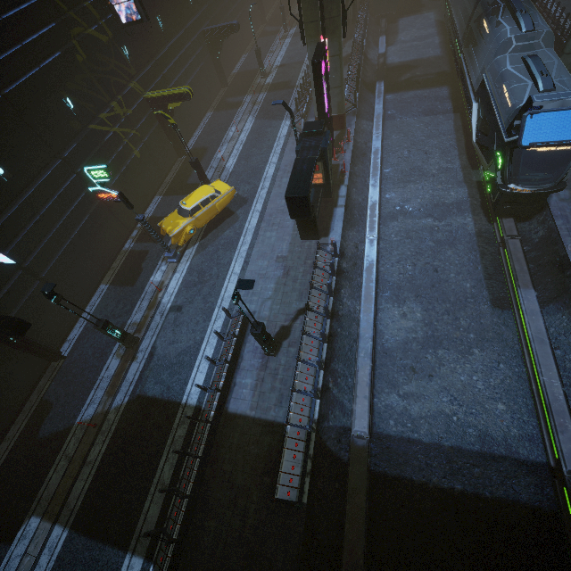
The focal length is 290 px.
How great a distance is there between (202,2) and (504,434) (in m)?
39.6

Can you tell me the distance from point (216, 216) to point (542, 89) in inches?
689

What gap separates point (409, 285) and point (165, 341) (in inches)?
508

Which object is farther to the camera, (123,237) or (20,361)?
(123,237)

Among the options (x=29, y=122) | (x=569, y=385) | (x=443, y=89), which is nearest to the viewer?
(x=569, y=385)

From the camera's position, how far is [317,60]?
14.8 meters

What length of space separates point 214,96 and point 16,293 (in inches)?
1040

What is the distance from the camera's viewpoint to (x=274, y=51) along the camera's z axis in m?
33.3

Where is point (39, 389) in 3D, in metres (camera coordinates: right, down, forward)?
(-12.69, 5.37, 14.74)

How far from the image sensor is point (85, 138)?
16594mm

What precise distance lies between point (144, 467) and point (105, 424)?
2998 millimetres

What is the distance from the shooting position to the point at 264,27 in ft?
127

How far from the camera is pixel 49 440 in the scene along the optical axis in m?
13.1

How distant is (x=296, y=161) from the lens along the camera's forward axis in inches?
563

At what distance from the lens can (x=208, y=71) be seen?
28438 mm

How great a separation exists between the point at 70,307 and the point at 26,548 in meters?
10.7

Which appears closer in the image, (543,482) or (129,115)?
(543,482)

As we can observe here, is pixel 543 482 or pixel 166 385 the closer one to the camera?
pixel 543 482

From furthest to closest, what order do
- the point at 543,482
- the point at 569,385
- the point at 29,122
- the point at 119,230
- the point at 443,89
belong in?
the point at 443,89 → the point at 119,230 → the point at 29,122 → the point at 569,385 → the point at 543,482

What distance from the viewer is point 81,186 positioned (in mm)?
16531

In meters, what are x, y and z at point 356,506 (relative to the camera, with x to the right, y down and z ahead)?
(2.43, 7.58, 9.80)

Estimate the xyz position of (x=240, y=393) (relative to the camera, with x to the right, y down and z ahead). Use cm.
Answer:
(-196, 467, 1241)

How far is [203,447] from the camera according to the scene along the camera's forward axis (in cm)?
1085
